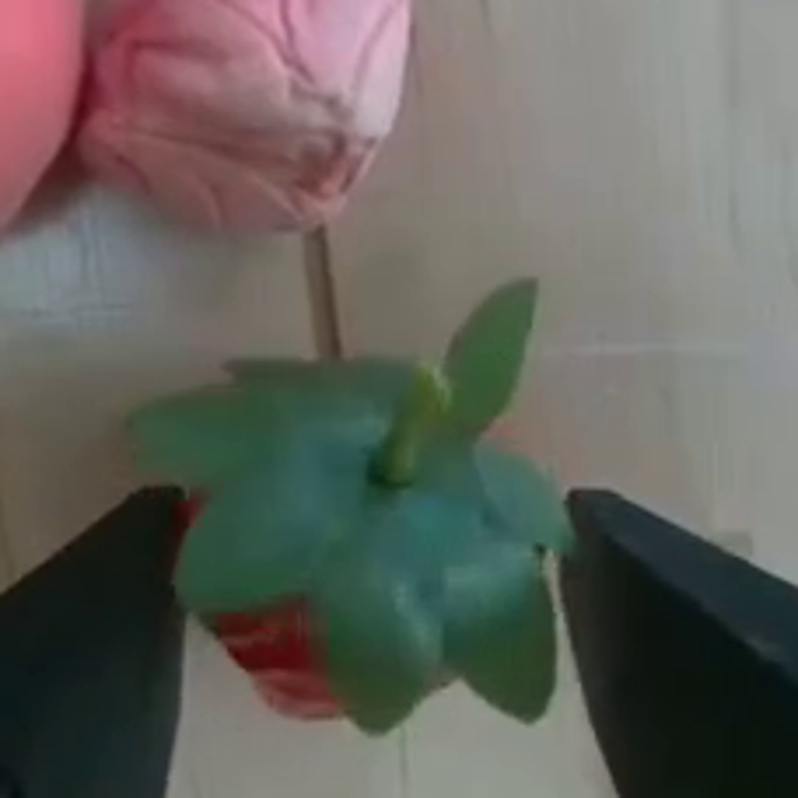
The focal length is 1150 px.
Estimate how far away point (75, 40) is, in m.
0.091
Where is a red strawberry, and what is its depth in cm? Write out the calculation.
Location: (351, 558)
Edge pixels: (334, 363), (429, 692)
Size in the image = √((429 - 334)² + (692 - 363)²) = 342 px
Physical size ≈ 3.2 cm
Distance from the camera = focal length × physical size / size in the image = 1150 × 3.2 / 342 = 10.8 cm
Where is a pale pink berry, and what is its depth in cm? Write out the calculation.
Location: (253, 61)
Edge pixels: (99, 41), (400, 91)
Size in the image = √((400 - 99)² + (91 - 41)²) = 305 px
Physical size ≈ 2.5 cm
Distance from the camera = focal length × physical size / size in the image = 1150 × 2.5 / 305 = 9.4 cm
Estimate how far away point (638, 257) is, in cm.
11.6
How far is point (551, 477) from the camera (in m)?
0.116
